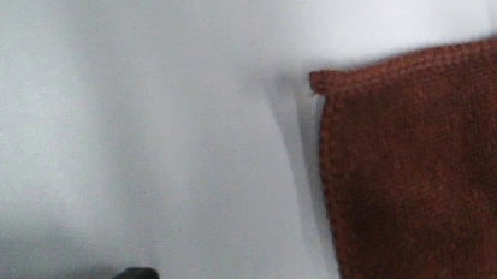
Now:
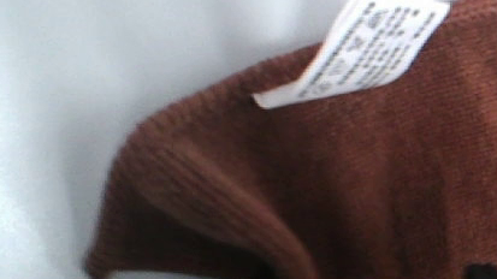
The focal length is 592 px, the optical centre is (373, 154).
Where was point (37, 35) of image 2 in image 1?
[367, 10]
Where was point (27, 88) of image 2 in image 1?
[359, 51]
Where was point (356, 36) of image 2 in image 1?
out of view
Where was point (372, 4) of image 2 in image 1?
out of view
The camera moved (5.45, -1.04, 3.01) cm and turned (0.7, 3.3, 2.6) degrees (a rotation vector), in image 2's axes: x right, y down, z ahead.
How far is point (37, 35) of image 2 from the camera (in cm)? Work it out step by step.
In image 1: (367, 10)
Lens distortion: too large to triangulate
Depth: about 11.8 cm
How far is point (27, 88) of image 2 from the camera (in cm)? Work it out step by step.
In image 1: (359, 51)
Lens distortion: small
Corrected for the turn = (359, 51) rotated by (-0.7, -3.3, -2.6) degrees = (320, 60)
Parallax in x = 320 - 27 = 293 px
Pixels from centre = 320 - 373 = -53 px
Depth = (focal length * move right - pixels from centre * move ahead) / parallax = (592 * 5.45 - (-53) * 3.01) / 293 = (3226.4 - (-159.53)) / 293 = 3385.93 / 293 = 11.6 cm
